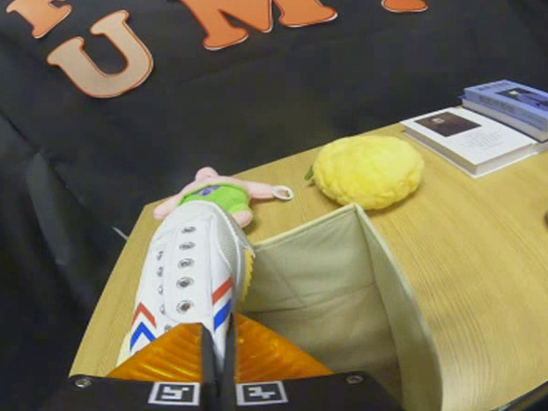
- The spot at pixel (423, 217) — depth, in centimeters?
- It's roughly 35.8 centimeters from the lens.
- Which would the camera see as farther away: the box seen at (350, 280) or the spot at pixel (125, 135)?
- My answer is the spot at pixel (125, 135).
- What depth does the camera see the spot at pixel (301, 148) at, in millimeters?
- The camera is 711 millimeters from the spot at pixel (301, 148).
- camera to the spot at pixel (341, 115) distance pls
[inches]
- It's 26.4 inches away.
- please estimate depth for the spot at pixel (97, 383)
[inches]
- 2.2 inches, roughly.
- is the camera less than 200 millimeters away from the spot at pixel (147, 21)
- No
